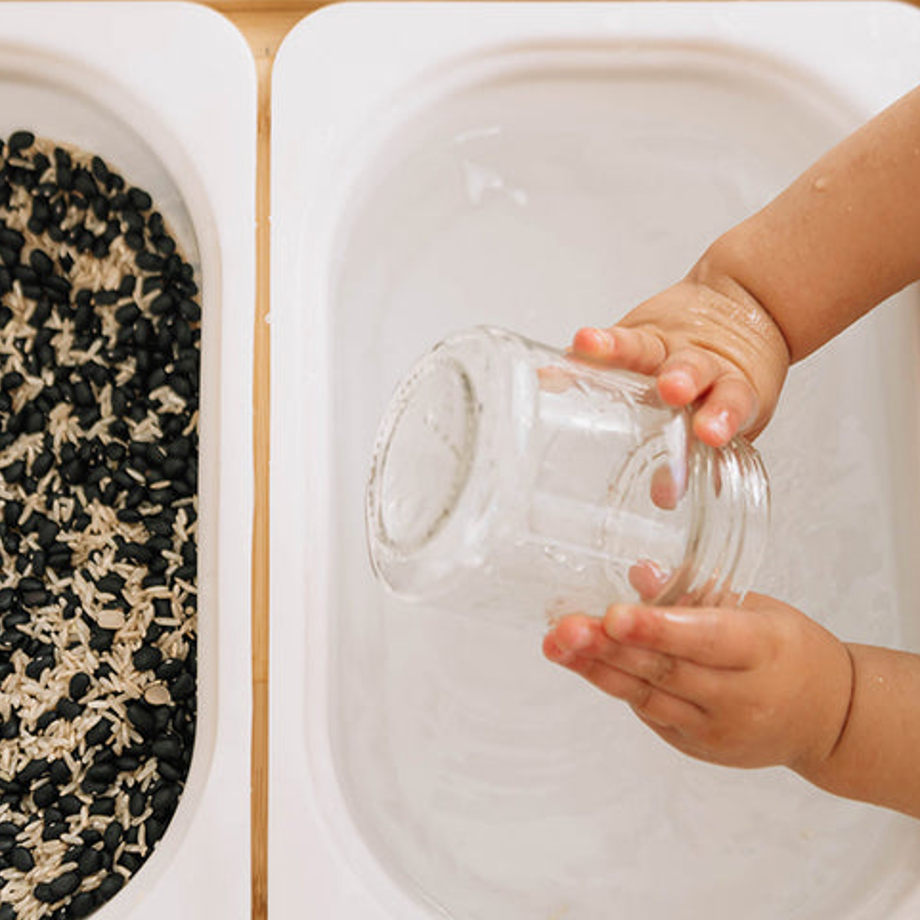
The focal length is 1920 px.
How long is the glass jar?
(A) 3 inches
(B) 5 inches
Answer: (B)
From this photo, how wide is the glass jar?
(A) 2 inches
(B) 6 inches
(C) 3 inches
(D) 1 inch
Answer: (C)
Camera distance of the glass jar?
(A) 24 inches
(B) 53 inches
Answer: (A)
